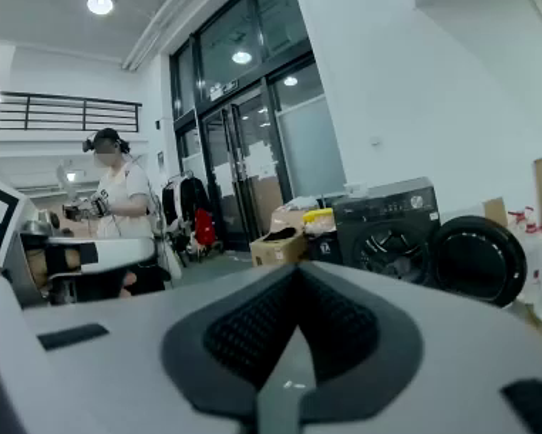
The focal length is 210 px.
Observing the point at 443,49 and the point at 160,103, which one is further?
the point at 160,103

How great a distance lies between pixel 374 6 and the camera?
1.27 meters

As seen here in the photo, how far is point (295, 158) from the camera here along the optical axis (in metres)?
2.77

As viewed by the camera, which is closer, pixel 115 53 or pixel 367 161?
pixel 367 161

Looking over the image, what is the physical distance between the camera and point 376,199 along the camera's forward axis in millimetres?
1102

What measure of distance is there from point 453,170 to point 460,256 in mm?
1076

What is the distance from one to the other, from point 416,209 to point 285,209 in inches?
64.19

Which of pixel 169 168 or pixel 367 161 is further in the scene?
pixel 169 168

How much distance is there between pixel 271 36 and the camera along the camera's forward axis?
99.31 inches

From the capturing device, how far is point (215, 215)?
4.02 metres

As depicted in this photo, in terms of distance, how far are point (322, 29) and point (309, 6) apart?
403 millimetres

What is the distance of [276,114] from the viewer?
2734 mm

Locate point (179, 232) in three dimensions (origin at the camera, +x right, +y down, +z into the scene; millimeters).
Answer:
(-1621, 322, 3839)

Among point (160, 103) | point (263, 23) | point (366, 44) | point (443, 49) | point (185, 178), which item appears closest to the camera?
point (443, 49)

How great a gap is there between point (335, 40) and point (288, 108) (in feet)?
3.71

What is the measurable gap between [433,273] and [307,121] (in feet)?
7.17

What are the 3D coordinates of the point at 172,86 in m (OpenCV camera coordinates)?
(-2.417, -2.913, 4.218)

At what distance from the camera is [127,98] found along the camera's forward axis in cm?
450.0

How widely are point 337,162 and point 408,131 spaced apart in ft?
3.14

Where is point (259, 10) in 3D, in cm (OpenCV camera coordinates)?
(-29.5, -334.1, 249.1)

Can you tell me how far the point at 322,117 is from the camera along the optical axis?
235.3cm

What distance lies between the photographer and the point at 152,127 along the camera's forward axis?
4.51m

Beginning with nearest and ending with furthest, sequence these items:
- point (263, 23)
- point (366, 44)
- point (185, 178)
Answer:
point (366, 44)
point (263, 23)
point (185, 178)
